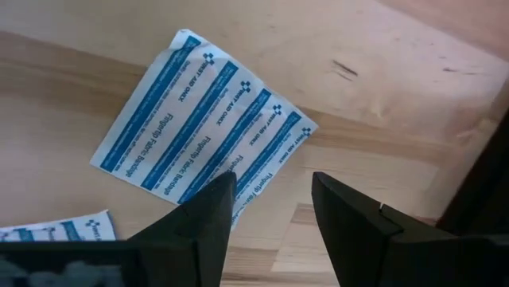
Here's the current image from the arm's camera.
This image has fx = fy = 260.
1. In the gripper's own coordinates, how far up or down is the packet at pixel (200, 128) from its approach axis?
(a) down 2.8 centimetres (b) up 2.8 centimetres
(b) up 2.8 centimetres
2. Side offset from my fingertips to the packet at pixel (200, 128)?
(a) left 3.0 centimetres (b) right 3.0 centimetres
(a) left 3.0 centimetres
